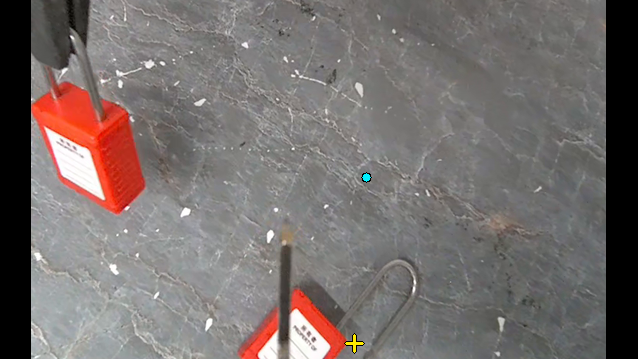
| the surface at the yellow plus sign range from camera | 30 centimetres |
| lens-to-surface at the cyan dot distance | 31 centimetres |
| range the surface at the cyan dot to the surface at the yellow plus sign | 9 centimetres |
